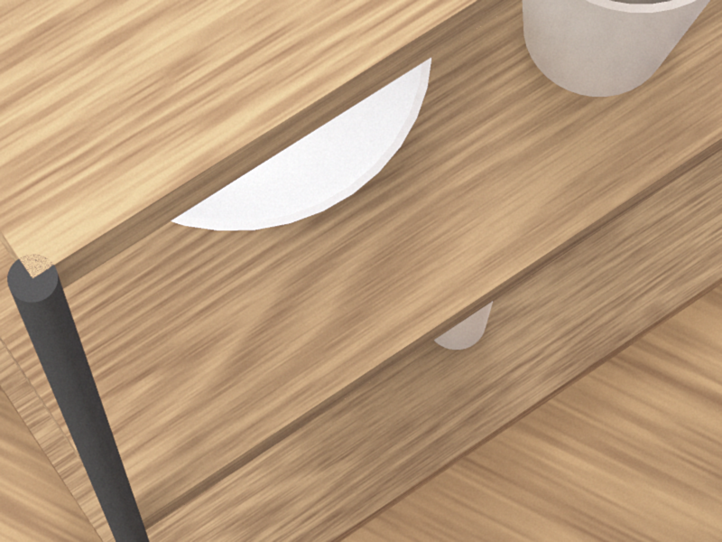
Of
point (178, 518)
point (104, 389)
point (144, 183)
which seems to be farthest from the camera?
point (178, 518)

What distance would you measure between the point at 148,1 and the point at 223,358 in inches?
11.09

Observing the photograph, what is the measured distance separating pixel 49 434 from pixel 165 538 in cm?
7.7

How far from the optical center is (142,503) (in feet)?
2.45

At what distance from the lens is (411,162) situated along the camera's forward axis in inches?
31.05

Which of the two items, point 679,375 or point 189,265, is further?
point 679,375

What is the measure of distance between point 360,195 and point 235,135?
0.976ft

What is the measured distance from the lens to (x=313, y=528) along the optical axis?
40.56 inches

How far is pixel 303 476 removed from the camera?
1.04 meters

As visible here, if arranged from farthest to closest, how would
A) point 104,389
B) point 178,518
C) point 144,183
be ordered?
point 178,518, point 104,389, point 144,183

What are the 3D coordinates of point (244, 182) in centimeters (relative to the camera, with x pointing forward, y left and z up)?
(77.8, 4.2, 3.2)

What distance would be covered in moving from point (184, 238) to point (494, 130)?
0.12 meters

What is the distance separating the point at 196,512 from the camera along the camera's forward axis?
103.1cm

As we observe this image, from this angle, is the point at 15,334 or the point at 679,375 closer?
the point at 15,334

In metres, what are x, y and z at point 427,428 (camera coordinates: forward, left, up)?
(1.047, -0.032, -0.077)

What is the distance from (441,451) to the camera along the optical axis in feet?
3.42

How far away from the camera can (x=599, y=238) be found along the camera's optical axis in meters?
1.08

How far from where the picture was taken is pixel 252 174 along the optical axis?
780 millimetres

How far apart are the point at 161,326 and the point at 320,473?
0.29m

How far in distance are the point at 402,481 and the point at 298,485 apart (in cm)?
5.1

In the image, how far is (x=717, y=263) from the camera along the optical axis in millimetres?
1078

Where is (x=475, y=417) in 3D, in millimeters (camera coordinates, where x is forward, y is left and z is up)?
(1049, -56, -72)
